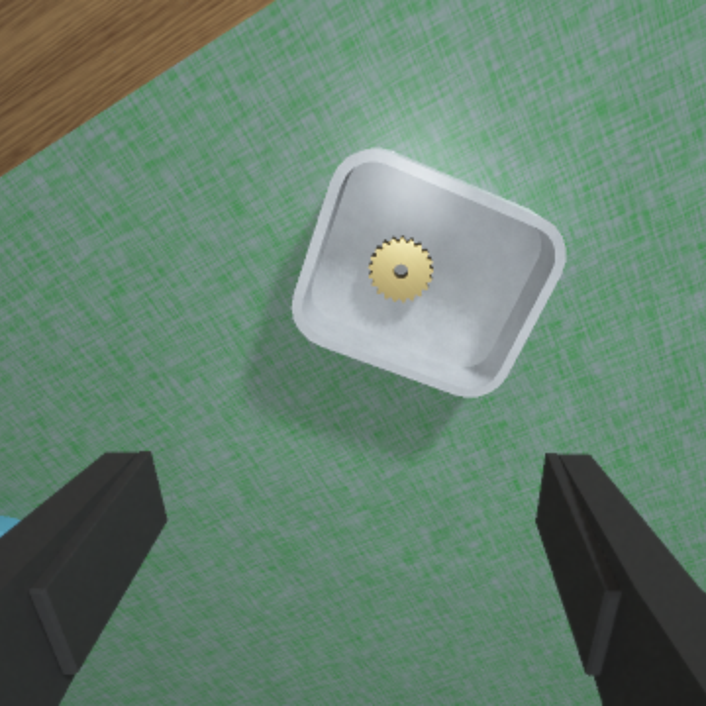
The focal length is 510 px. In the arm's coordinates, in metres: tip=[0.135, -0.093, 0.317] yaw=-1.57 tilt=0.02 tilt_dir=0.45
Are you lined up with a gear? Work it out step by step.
Gear: at (395, 257)
Spot straight below the gripper: (392, 232)
Gap right in the picture ≈ 0.002 m
Gap up in the picture ≈ -0.015 m
Picture right, in the arm's axes = (cos(yaw), sin(yaw)) = (cos(-1.57), sin(-1.57)) = (0.001, -1.000)
Picture up, in the arm's axes = (-sin(yaw), cos(yaw)) = (1.000, 0.001)
Move = gap right × picture right + gap up × picture up = 0.002 × (0.001, -1.000) + (-0.015) × (1.000, 0.001) = (-0.015, -0.002) m
New position = tip + move = (0.135, -0.093) + (-0.015, -0.002) = (0.120, -0.095) m
Length of the move = √((-0.015)² + (-0.002)²) = 0.015 m
Lined up (within 0.02 m)? 0.015 < 0.02, so yes
